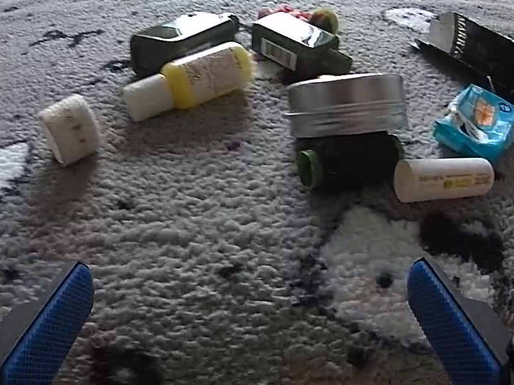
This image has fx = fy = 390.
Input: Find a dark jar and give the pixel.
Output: (x=346, y=161)
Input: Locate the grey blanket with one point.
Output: (x=190, y=252)
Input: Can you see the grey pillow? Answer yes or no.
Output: no
